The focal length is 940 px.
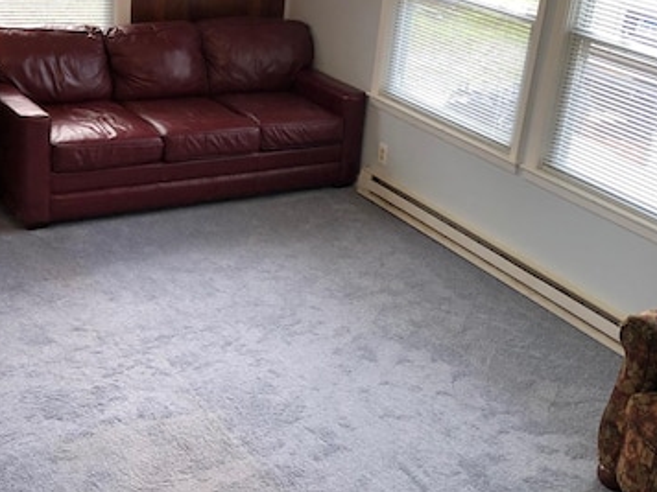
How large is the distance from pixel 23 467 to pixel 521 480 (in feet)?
5.22

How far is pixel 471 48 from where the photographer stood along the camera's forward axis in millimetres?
4667

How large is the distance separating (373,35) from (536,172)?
4.63 feet

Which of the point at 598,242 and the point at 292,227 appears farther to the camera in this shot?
the point at 292,227

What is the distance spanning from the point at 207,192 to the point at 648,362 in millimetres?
2714

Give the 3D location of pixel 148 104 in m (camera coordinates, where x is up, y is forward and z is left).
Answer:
(0.77, 5.12, 0.98)

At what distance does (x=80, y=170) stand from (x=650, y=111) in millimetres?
2616

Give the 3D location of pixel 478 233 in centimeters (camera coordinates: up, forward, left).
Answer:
(7, 470, -75)

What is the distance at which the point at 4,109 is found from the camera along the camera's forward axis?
4.48 meters

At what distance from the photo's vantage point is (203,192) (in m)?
4.98

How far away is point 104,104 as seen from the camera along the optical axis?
16.5 feet

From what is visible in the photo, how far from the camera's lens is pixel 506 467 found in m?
3.19

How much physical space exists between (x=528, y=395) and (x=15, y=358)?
6.31ft

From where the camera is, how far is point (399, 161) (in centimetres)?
520

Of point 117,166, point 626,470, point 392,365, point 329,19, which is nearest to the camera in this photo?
point 626,470

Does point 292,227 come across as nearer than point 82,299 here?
No

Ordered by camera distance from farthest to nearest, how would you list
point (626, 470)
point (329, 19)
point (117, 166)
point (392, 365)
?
point (329, 19)
point (117, 166)
point (392, 365)
point (626, 470)

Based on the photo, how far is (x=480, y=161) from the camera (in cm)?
466

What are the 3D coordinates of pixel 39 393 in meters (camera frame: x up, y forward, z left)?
(-0.51, 3.33, 1.00)

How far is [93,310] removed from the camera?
3.90m

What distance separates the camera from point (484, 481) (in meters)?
3.11

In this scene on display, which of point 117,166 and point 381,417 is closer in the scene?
point 381,417

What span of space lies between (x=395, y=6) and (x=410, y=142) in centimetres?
74
